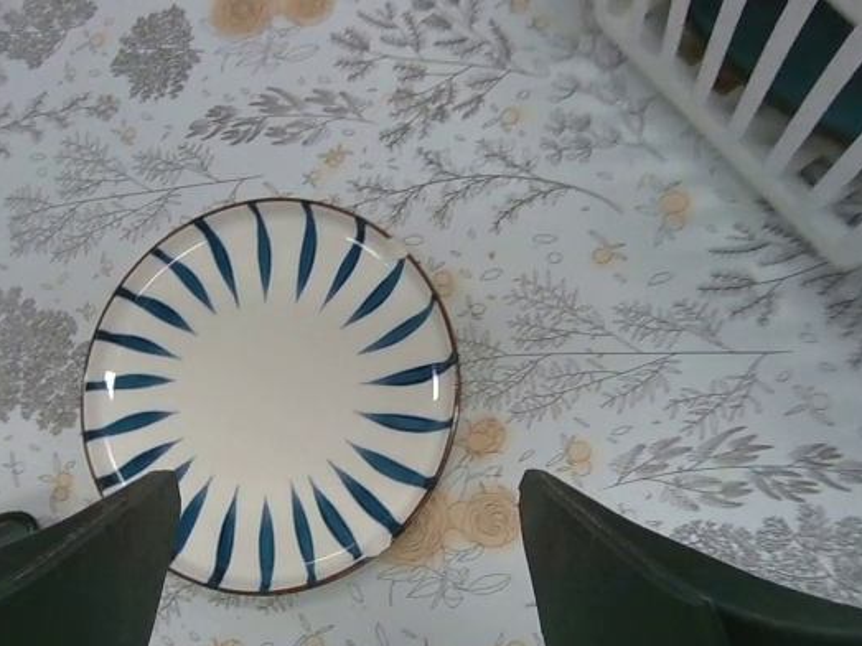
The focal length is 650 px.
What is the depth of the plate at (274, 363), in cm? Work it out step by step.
True span: about 19.9 cm
Edge pixels: (146, 256), (401, 528)
Span in the image = sqrt((401 - 146)^2 + (528 - 256)^2) = 373 px
Distance = focal length * true span / span in the image = 650 * 19.9 / 373 = 34.7 cm
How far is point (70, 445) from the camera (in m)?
0.368
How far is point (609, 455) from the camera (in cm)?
30.4
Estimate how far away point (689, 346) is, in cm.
30.2
